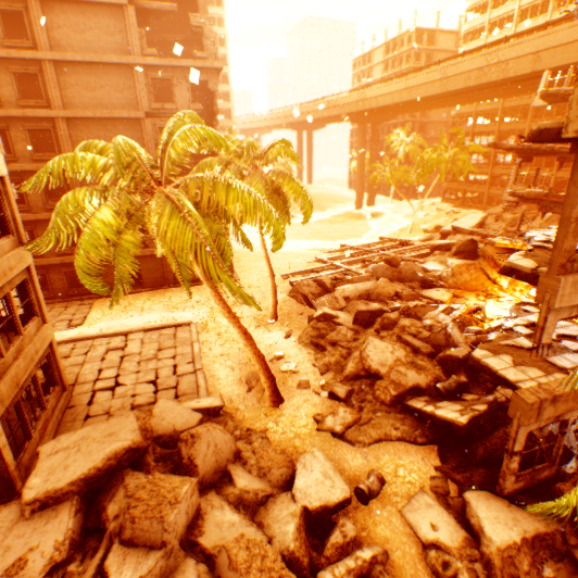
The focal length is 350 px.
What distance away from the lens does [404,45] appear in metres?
65.3

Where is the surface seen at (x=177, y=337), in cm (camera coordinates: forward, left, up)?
(1907, 602, -259)

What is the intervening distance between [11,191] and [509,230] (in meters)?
34.2

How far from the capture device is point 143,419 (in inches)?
403

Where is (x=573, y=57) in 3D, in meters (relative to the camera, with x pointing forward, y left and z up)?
(26.51, -22.48, 18.36)

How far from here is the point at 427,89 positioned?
4217cm

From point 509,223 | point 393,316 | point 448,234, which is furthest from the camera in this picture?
point 448,234

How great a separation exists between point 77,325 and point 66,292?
16.8 feet

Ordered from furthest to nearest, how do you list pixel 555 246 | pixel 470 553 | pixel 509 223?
pixel 509 223 > pixel 470 553 > pixel 555 246

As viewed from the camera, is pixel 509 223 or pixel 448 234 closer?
pixel 509 223

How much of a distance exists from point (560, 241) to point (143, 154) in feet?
36.6

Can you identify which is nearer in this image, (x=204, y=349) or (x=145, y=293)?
(x=204, y=349)

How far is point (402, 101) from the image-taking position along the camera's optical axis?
155ft

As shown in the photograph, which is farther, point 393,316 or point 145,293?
point 145,293

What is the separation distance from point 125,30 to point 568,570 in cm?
3085

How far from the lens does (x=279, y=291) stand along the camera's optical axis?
26.6m

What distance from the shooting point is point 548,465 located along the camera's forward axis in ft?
30.8

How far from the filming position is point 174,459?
10.3 meters

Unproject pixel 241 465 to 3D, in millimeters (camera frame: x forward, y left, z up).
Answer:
(10707, 1415, -5323)

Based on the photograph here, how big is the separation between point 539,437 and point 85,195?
1692cm

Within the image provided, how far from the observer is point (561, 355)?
958 centimetres

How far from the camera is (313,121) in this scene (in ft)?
251

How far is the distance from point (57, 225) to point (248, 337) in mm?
7758
